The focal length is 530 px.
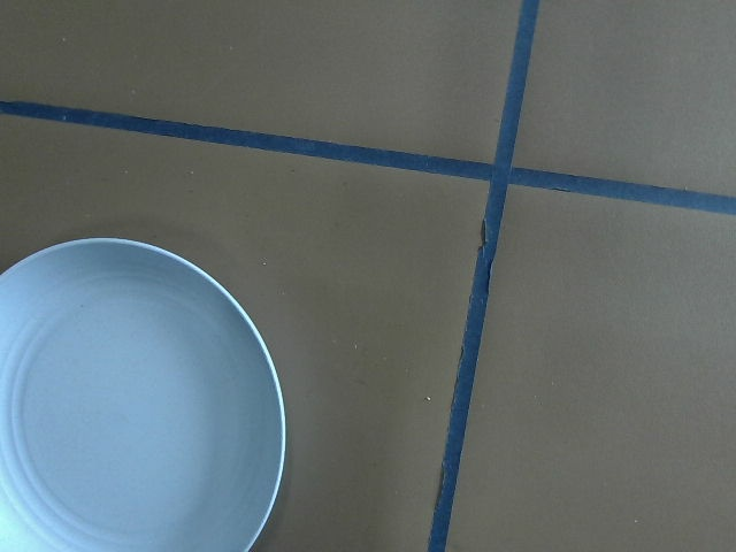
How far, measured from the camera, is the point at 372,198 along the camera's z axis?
329 mm

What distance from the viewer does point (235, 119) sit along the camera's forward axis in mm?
340

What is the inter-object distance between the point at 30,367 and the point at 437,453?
266mm

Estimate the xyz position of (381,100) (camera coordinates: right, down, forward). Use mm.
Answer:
(7, -107, 329)

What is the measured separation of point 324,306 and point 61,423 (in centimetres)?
18.9

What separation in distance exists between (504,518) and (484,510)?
12mm

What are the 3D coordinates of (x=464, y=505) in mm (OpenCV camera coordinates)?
(57, 140, 322)

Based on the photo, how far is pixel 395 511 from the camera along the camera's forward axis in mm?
328

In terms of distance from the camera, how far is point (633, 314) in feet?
1.02

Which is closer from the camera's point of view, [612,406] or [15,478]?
[612,406]

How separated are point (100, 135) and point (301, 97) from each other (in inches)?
5.42

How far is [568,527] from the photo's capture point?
31.5 centimetres

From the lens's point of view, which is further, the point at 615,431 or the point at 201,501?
the point at 201,501

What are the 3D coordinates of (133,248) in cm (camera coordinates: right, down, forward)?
(-14.3, -1.5, 32.2)

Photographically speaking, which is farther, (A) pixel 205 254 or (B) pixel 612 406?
(A) pixel 205 254

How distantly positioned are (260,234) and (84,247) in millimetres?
105

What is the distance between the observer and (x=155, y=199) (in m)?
0.35

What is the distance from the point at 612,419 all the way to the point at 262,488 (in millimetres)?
211

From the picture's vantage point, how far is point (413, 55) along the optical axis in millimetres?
326

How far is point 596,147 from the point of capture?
1.028 ft

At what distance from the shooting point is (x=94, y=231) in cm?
35.2
